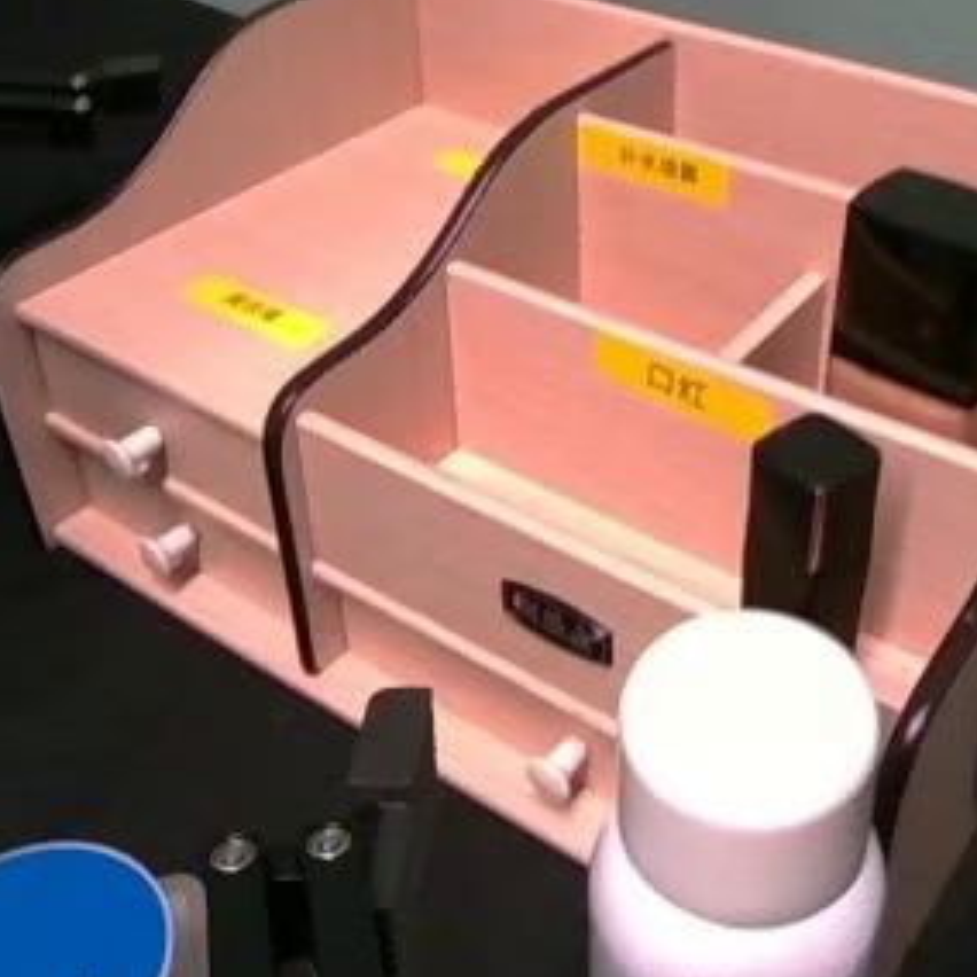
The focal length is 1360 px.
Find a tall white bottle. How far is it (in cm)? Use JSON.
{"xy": [734, 861], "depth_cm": 17.1}
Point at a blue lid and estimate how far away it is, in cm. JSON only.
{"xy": [22, 971], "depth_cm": 24.3}
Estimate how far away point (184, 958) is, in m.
0.259
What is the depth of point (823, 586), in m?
0.267
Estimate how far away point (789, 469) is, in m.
0.258
